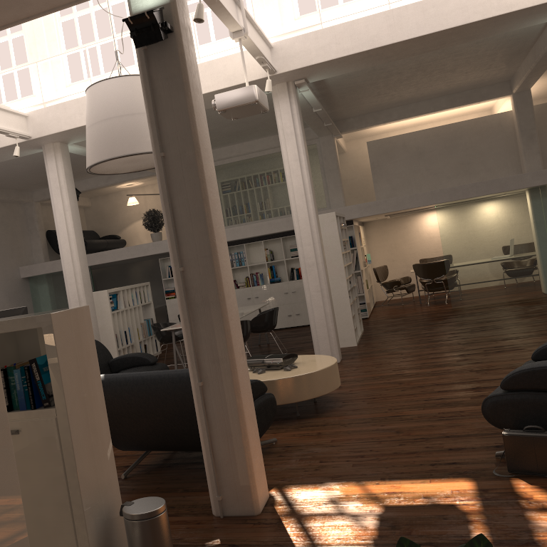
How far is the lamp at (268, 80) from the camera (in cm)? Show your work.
Opposite edges: (269, 70), (267, 93)
Actual size ≈ 36.9 cm
Size in the image = √((269 − 267)² + (93 − 70)²) = 23 px
Focal length ≈ 630 px
Depth = focal length × actual size / size in the image = 630 × 36.9 / 23 = 1010.7 cm
